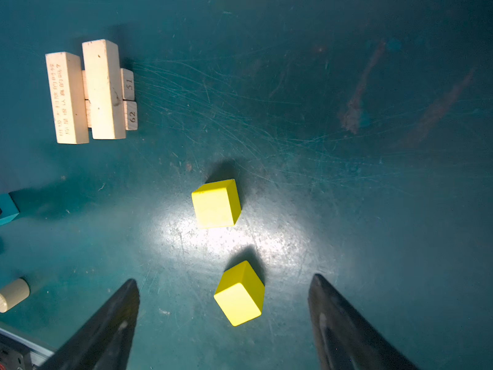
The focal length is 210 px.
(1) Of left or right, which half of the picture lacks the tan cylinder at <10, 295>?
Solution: Right.
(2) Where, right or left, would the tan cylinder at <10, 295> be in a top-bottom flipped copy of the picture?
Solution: Left.
